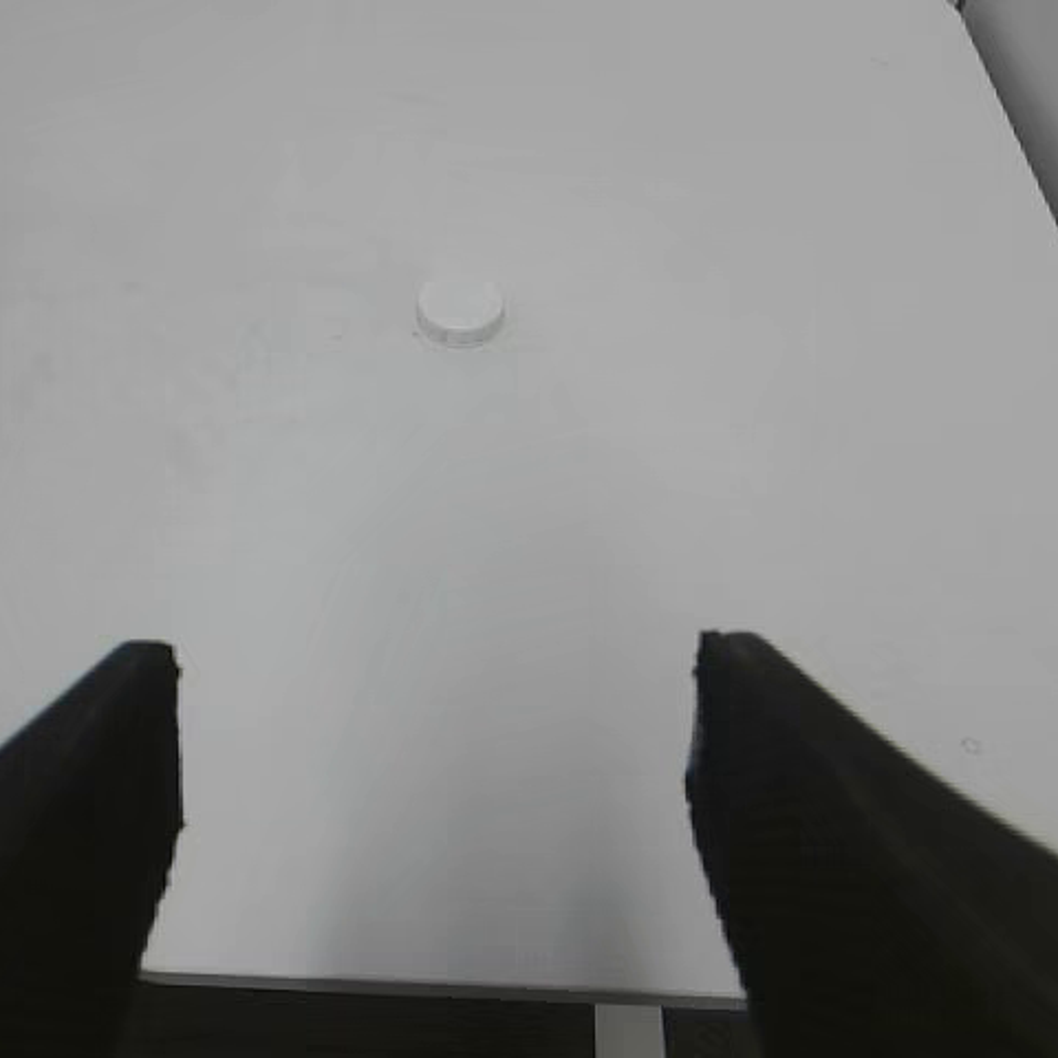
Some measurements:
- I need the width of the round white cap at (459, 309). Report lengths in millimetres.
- 36 mm
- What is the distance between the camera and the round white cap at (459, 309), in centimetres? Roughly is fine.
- 46 cm
